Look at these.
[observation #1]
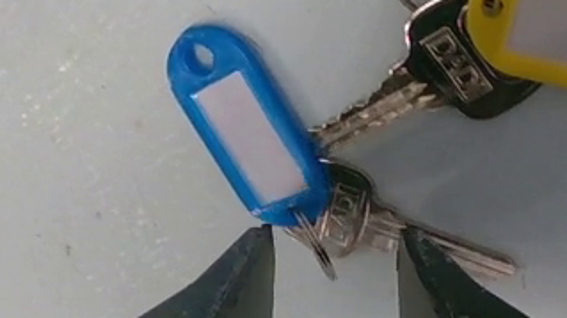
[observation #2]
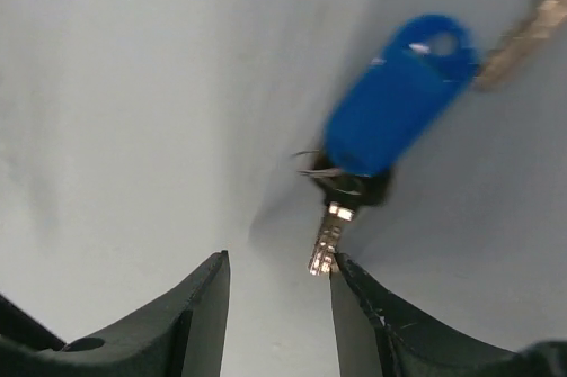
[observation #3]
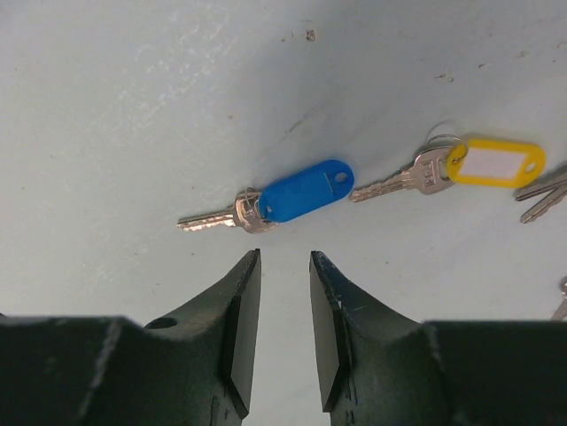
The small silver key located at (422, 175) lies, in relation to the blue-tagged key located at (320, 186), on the right side of it in the image.
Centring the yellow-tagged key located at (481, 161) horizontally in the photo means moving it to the left.
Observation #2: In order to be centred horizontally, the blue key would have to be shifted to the left.
